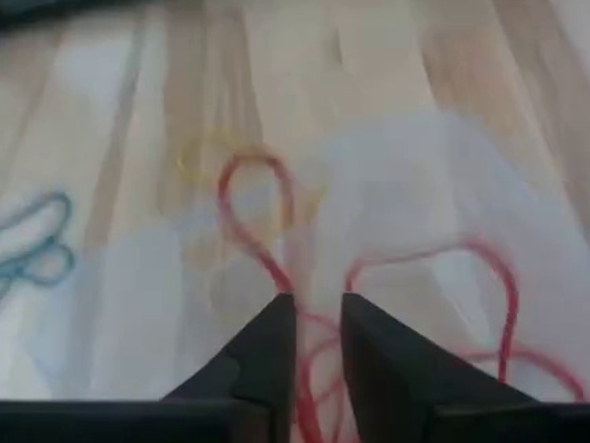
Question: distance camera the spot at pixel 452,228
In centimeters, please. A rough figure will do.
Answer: 20 cm

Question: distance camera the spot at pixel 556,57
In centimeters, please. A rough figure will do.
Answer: 24 cm

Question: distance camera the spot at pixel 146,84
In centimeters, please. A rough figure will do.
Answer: 29 cm

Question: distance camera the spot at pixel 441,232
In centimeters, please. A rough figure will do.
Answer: 20 cm

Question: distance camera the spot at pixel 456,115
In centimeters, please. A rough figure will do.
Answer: 23 cm

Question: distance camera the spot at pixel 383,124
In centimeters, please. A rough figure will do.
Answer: 24 cm

